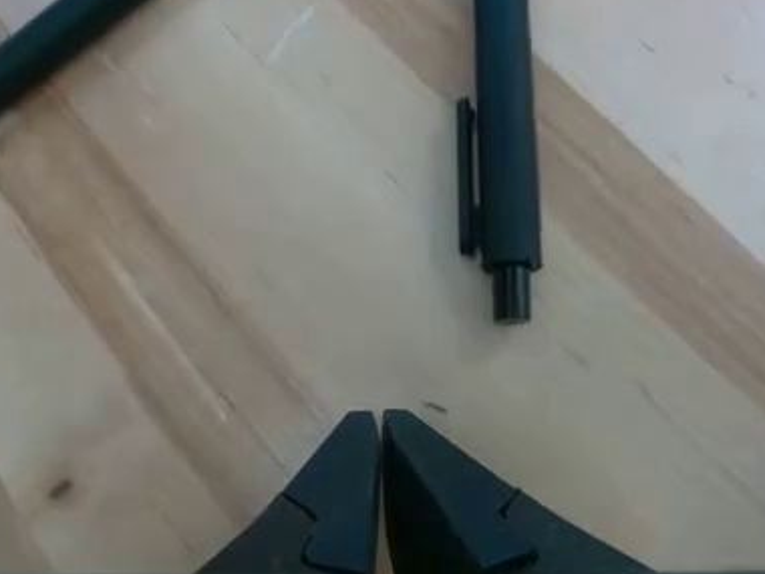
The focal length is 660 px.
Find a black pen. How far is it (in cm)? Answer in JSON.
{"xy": [65, 17], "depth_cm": 14.0}
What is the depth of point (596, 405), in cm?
11.0
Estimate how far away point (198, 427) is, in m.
0.12
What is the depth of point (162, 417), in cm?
12.4
